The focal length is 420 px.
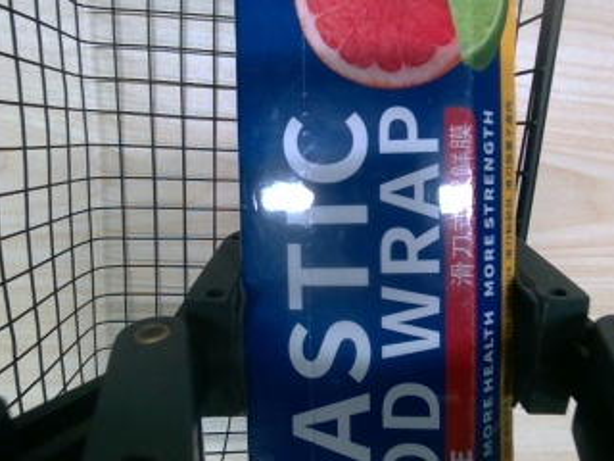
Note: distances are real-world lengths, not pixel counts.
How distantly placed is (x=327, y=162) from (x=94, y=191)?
142 millimetres

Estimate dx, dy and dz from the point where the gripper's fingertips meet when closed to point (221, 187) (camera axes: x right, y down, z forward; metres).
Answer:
(-0.052, -0.026, 0.070)

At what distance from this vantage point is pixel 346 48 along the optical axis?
70 millimetres

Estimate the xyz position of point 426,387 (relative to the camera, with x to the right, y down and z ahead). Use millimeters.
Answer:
(21, 27, 71)

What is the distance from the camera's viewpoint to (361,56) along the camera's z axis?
0.070 meters

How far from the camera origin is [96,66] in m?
0.168

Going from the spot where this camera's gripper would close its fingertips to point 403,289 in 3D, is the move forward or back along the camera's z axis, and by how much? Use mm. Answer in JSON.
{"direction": "back", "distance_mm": 42}

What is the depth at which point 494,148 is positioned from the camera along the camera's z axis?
0.070m

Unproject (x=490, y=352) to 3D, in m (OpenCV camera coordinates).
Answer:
(0.032, 0.021, 0.071)

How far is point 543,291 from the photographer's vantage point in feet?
0.227

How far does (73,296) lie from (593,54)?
24.8 cm

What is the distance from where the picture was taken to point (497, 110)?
0.228 feet

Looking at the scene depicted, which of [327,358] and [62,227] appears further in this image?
[62,227]

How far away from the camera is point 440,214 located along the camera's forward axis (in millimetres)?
70

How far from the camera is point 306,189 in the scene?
0.072m

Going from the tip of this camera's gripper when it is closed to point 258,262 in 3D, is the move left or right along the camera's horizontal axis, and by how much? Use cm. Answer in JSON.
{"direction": "left", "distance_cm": 2.4}

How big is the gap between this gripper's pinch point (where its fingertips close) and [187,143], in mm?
102

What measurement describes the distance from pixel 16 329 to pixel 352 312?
0.186 metres

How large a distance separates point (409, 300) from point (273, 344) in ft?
0.082

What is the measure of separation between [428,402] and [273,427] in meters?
0.028

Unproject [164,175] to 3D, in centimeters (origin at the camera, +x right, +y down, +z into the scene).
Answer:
(-6.1, -2.3, 18.0)

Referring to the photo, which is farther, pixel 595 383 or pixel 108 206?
pixel 108 206

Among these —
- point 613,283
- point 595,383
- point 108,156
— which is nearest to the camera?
point 595,383

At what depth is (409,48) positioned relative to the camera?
6.9cm

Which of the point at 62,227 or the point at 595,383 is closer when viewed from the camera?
the point at 595,383

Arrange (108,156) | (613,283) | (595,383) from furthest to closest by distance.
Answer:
(613,283), (108,156), (595,383)

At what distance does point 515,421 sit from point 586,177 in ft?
0.431
